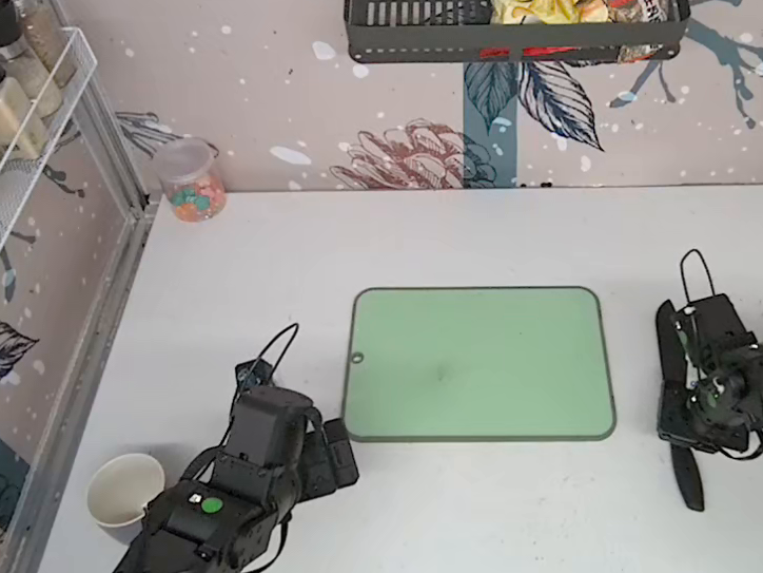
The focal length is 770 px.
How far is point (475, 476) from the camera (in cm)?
91.6
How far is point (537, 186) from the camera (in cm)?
126.5
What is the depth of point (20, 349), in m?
0.978
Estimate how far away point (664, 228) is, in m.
1.186
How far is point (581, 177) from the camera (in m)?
1.251
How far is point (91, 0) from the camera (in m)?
1.020
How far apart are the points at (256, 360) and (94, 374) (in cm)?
41.4
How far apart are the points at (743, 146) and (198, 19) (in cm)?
85.1
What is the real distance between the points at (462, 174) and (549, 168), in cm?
14.3
